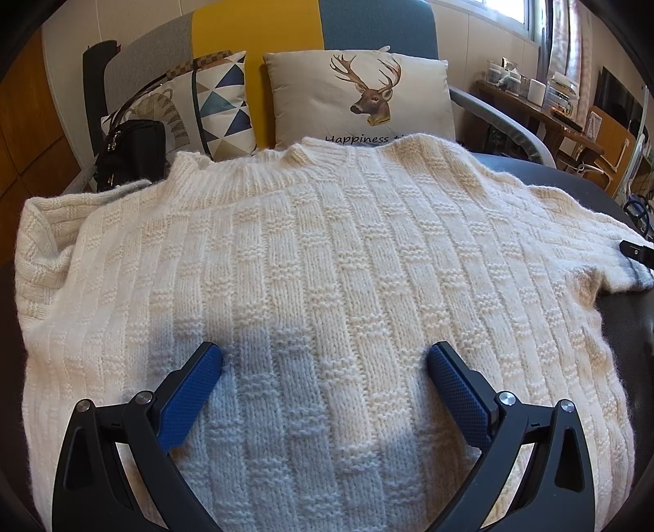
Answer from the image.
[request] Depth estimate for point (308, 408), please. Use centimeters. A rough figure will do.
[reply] Close to 9cm.
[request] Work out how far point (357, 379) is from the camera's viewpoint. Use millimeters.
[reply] Estimated at 102mm.
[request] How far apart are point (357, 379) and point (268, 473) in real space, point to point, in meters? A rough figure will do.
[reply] I'd say 0.06m.
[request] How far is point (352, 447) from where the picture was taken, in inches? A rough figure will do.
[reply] Around 3in.
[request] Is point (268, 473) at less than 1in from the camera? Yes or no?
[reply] no
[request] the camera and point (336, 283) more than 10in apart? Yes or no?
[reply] no
